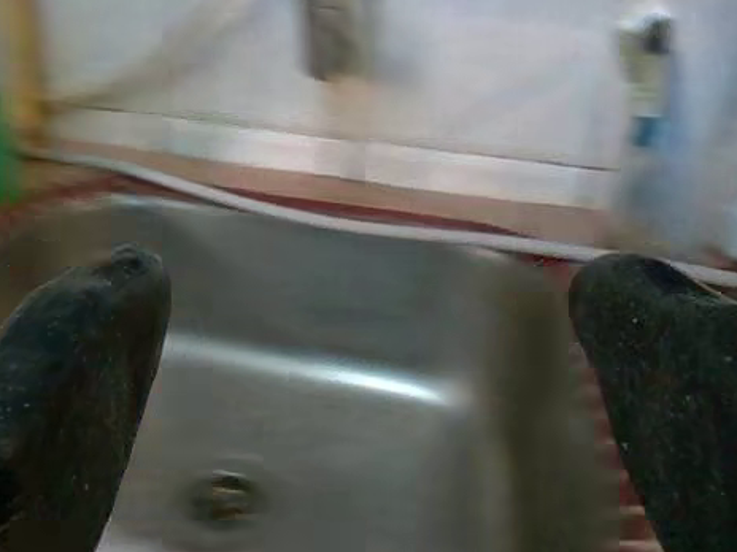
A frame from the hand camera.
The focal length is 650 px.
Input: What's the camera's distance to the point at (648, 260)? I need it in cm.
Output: 9.5
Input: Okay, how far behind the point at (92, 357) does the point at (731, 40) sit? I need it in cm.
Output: 39.4
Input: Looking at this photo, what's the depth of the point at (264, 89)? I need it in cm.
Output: 54.4
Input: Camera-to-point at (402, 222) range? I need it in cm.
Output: 48.4
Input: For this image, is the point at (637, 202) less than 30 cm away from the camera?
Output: Nope
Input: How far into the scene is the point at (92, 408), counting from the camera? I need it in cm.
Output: 7.1
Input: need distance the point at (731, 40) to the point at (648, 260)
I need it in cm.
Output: 45.8
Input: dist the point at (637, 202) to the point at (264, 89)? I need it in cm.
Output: 31.0
